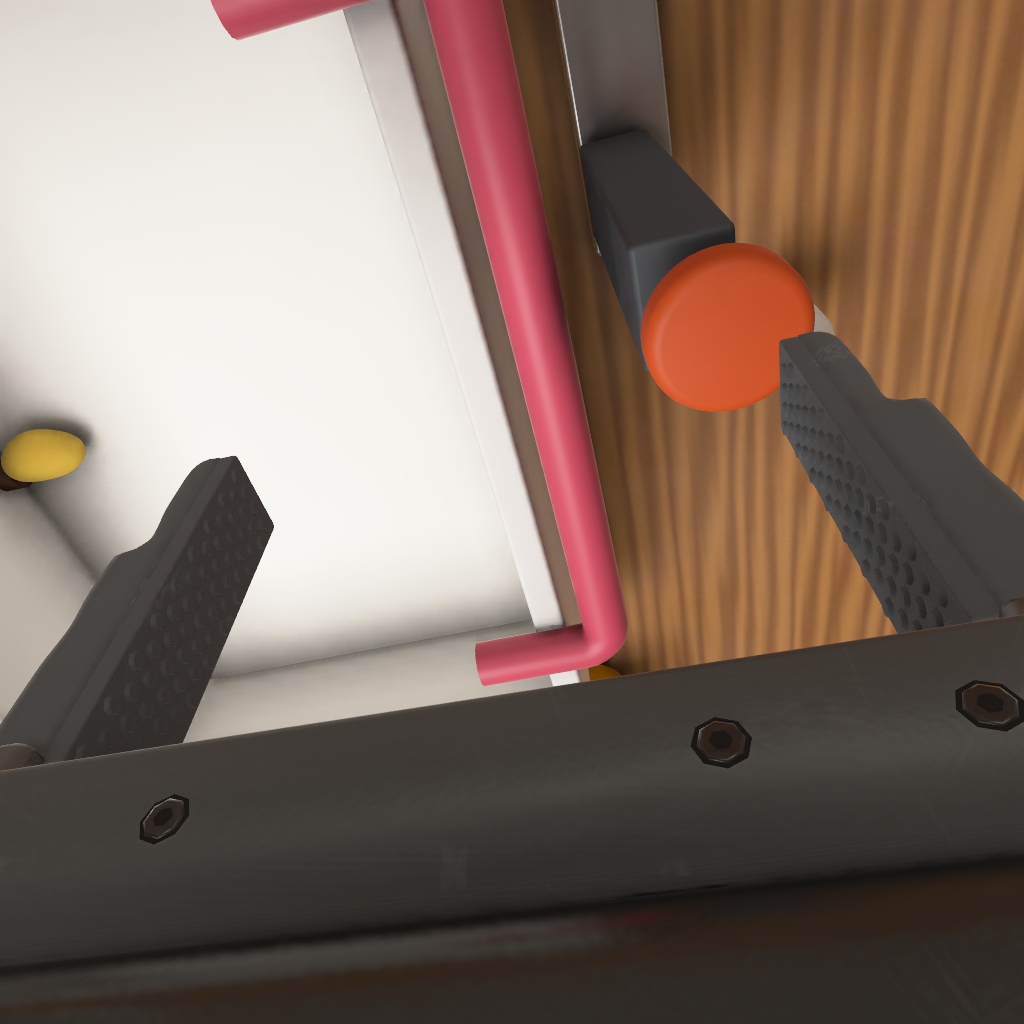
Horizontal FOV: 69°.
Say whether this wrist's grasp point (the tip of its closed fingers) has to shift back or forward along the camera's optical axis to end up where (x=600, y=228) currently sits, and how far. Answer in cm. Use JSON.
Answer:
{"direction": "forward", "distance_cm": 13.7}

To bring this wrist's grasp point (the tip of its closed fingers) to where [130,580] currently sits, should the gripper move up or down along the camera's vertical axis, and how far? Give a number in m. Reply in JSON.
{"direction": "down", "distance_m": 0.026}

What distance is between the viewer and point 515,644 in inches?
13.12

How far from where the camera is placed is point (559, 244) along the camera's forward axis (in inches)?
14.28

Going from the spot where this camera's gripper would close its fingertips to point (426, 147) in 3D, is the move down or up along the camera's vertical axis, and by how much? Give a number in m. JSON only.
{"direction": "up", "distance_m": 0.092}

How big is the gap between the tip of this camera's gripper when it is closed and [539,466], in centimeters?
25.1

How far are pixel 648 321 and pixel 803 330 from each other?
0.130 ft

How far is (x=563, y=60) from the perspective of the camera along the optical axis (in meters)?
0.30

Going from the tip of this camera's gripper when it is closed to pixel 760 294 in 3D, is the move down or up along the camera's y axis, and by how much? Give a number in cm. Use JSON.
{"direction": "up", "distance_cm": 3.9}

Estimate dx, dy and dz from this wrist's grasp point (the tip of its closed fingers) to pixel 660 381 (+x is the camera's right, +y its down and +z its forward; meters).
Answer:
(0.041, -0.020, 0.045)

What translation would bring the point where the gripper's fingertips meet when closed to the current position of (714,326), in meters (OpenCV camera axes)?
(0.053, -0.032, 0.035)

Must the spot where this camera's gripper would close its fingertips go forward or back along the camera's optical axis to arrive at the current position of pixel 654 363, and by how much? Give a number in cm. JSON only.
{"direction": "forward", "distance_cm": 4.1}

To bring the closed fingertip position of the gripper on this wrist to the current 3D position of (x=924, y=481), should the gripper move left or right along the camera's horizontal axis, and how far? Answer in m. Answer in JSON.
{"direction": "right", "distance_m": 0.056}

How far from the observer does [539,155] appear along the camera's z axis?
339 mm

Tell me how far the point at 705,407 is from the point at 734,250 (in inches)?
1.63

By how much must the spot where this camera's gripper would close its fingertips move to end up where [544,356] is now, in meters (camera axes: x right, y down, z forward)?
(0.012, -0.036, 0.088)

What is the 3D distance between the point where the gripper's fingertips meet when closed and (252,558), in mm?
58

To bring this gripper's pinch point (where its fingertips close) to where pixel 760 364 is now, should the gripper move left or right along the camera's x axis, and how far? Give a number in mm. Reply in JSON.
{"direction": "right", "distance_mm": 67}

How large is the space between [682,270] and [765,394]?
42 millimetres

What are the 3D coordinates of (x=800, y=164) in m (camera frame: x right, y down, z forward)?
(0.133, -0.161, 0.344)
